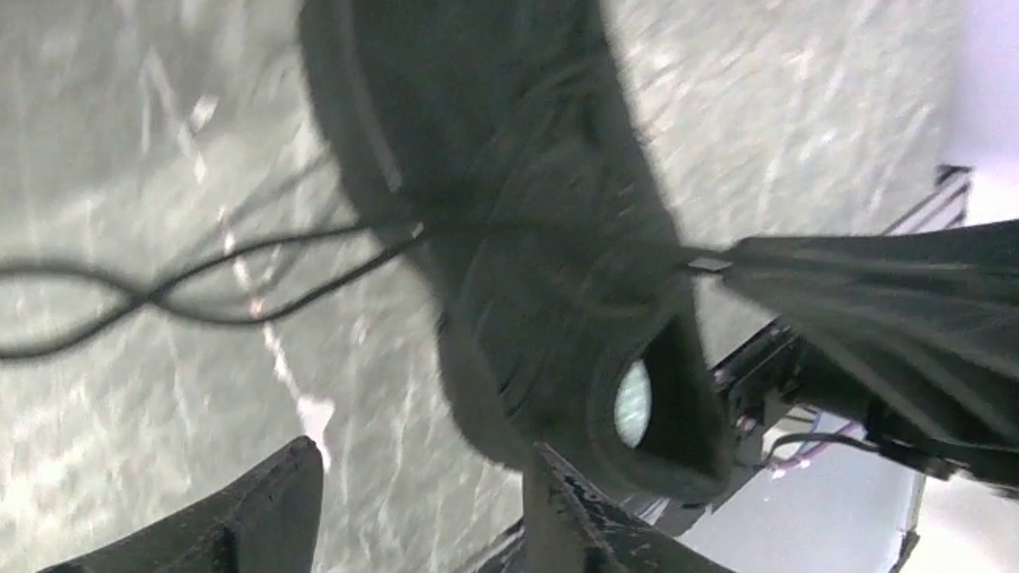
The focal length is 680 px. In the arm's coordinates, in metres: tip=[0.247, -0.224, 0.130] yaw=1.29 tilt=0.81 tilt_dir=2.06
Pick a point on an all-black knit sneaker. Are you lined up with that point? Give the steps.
All-black knit sneaker: pixel (462, 73)
Spot straight below the gripper: (218, 312)
Offset right in the picture ≈ 0.064 m
Offset up in the picture ≈ 0.081 m
Picture right, in the arm's axes = (cos(yaw), sin(yaw)) = (cos(1.29), sin(1.29)) = (0.277, 0.961)
Picture up, in the arm's axes = (-sin(yaw), cos(yaw)) = (-0.961, 0.277)
Move = offset right * picture right + offset up * picture up = 0.064 * (0.277, 0.961) + 0.081 * (-0.961, 0.277) = (-0.060, 0.084) m
Goal = tip + move = (0.247, -0.224) + (-0.060, 0.084) = (0.187, -0.140) m
Length of the move = sqrt((-0.060)^2 + 0.084^2) = 0.103 m
Lined up (within 0.02 m)? 0.103 >= 0.02, so no
